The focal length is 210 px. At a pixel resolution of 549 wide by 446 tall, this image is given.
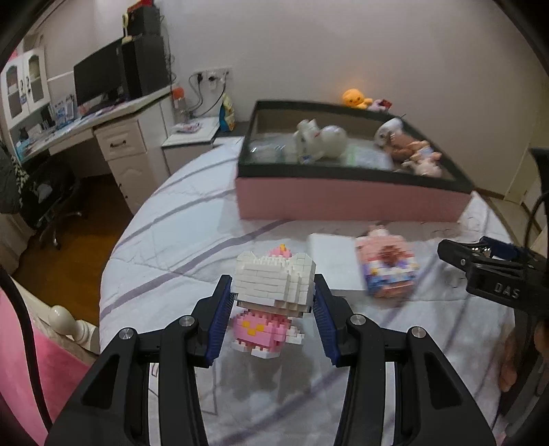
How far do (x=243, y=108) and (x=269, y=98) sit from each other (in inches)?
7.04

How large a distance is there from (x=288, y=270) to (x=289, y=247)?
0.07 metres

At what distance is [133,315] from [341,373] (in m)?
0.15

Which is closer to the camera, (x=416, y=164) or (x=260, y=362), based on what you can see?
(x=260, y=362)

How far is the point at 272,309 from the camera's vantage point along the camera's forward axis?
0.09m

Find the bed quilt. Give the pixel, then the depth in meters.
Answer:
(165, 247), 0.167 meters

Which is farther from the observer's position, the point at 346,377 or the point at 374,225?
the point at 374,225

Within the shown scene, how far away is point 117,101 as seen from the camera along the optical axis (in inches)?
33.38

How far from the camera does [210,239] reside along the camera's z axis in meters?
0.17

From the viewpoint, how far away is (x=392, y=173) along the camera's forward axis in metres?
0.16

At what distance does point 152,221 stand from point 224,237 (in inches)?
3.23

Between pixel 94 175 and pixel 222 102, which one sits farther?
pixel 94 175

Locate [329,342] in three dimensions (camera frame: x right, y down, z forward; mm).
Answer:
(23, 45, 71)

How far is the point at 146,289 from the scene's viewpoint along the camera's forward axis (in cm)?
13.9

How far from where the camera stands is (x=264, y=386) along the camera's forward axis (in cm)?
9.7

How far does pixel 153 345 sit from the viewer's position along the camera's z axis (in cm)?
6.2

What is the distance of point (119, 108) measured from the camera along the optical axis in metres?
0.70

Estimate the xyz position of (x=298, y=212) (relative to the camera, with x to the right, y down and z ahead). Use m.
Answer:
(0.026, -0.012, 0.188)
